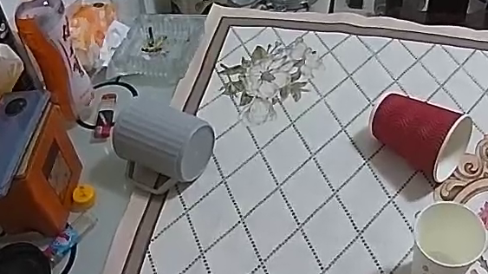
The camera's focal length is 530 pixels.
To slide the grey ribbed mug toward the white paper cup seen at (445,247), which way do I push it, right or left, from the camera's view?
Right
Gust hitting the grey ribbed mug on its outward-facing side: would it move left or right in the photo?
Right
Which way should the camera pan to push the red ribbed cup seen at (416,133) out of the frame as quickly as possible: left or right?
Left
